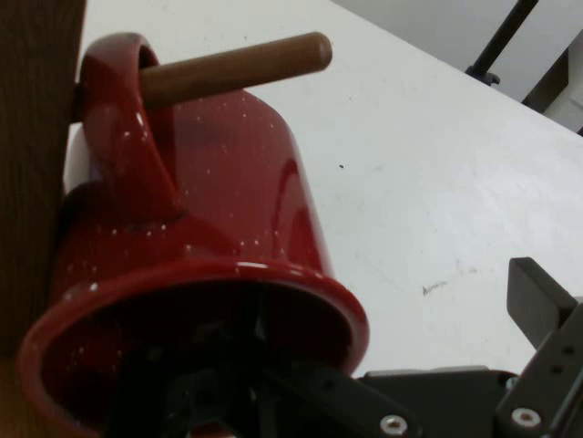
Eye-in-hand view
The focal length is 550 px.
the spot at (286, 172) z distance from camera:
167 mm
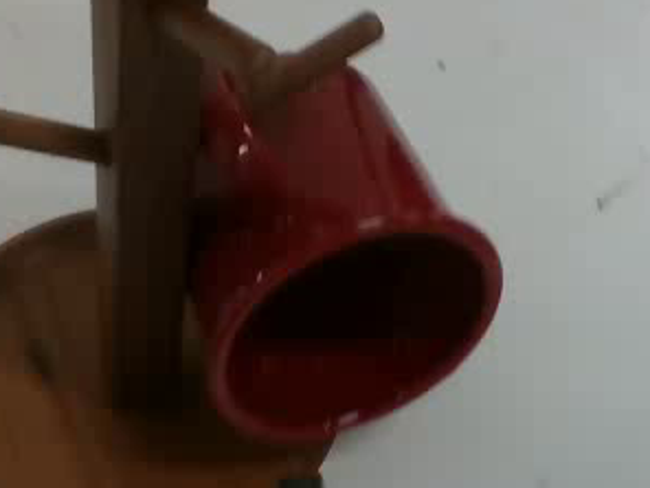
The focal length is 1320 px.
the spot at (194, 207) z distance from camera:
400 mm
